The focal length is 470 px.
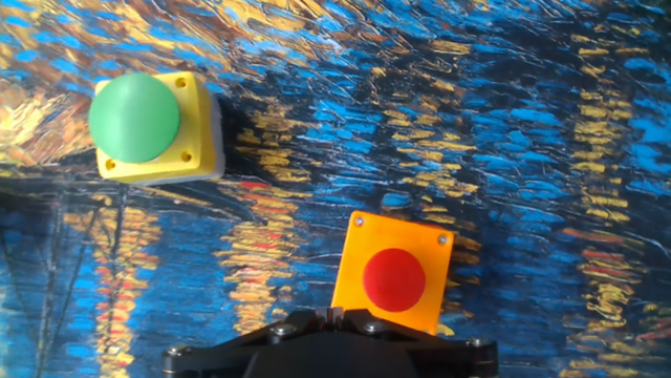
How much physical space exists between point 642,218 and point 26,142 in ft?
1.674

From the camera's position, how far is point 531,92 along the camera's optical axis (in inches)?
15.52

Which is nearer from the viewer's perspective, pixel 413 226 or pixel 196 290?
pixel 413 226

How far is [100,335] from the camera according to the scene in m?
0.383

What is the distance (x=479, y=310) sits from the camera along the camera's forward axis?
1.240ft

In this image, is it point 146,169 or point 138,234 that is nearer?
point 146,169

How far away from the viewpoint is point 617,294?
0.376m

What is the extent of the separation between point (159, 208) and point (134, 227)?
26 mm

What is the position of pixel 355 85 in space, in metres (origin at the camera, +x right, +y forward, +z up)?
(0.015, 0.399, 0.083)

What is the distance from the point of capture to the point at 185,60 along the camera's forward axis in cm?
40.4

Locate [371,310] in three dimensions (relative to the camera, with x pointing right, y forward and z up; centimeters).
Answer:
(2.2, 31.5, -8.3)

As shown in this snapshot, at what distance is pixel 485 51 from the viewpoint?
0.399m

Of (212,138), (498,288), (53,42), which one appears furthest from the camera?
(53,42)

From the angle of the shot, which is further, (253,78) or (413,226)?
(253,78)

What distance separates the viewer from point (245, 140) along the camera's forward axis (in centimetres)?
39.6

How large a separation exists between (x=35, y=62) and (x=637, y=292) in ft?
1.747

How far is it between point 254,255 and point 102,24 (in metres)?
0.238

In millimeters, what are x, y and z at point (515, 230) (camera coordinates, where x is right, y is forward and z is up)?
(143, 383, -37)

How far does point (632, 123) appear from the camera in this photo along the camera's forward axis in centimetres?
39.0

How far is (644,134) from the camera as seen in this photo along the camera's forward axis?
388 millimetres

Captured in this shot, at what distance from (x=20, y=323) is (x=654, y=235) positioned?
0.517m

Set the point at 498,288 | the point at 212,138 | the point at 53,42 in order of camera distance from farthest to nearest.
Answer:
the point at 53,42, the point at 498,288, the point at 212,138

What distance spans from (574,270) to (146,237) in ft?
1.137
